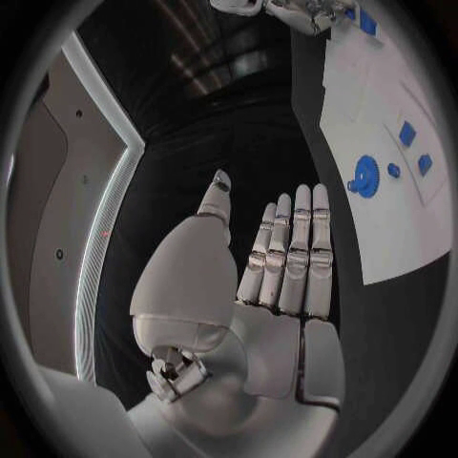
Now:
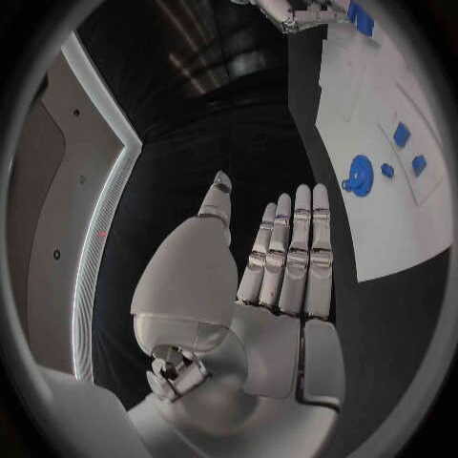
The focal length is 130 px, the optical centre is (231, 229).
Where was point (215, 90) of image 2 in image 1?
[217, 90]
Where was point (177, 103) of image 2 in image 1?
[180, 103]
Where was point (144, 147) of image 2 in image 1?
[147, 147]
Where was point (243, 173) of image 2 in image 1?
[246, 173]
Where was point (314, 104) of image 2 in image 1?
[318, 104]
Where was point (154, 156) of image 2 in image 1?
[156, 157]
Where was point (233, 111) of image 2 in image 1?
[235, 111]
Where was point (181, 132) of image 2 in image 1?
[184, 132]
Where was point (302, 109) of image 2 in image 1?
[306, 109]
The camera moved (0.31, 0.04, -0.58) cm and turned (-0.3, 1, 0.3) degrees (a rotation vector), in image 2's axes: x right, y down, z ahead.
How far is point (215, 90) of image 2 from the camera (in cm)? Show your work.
In image 1: (217, 90)
Lens distortion: small
With the camera's turn undone = (217, 90) rotated by (0.3, -1, -0.3) degrees = (214, 88)
Shift in y = 88 - 90 = -2 px, too small to triangulate
Depth ~ 98.6 cm
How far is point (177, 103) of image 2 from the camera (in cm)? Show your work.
In image 1: (180, 103)
Lens distortion: too large to triangulate
Depth ~ 113.2 cm
